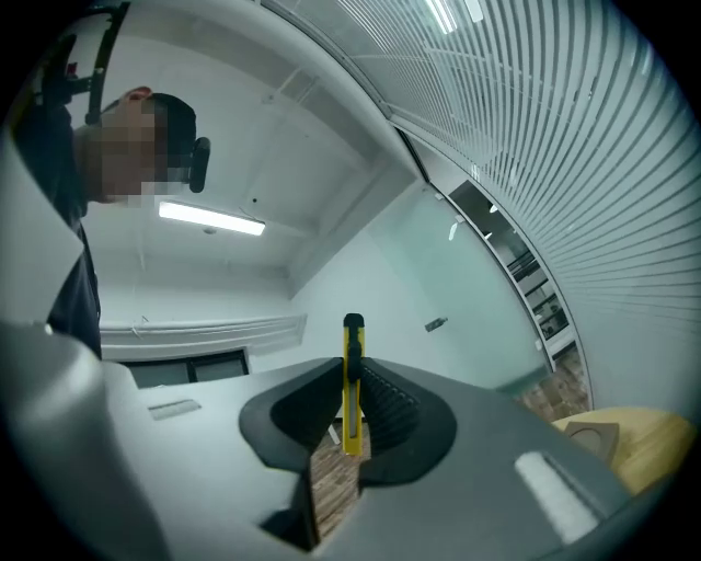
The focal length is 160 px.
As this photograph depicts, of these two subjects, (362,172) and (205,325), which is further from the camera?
(362,172)

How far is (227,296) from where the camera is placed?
243.7 cm

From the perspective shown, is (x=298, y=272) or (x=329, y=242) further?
(x=298, y=272)

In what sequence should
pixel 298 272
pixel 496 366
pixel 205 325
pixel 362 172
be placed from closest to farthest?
pixel 496 366 < pixel 205 325 < pixel 362 172 < pixel 298 272

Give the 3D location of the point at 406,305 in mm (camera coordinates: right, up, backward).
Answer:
(605, -306, -1775)

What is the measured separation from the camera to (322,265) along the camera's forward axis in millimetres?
2782

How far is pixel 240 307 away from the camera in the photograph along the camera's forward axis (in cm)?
252.2

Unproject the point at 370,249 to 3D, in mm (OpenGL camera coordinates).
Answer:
(240, 372, -2142)

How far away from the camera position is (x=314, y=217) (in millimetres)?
2908

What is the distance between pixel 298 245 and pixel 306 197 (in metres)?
1.088

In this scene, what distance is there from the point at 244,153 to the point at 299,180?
84.1 centimetres

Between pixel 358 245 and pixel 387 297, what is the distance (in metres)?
0.830

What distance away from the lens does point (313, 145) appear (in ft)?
5.913

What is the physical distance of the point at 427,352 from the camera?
1.581 metres

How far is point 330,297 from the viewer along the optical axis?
8.468 ft

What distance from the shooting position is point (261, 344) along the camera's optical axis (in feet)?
8.483

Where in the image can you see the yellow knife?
(351, 387)

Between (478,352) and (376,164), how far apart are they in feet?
9.073
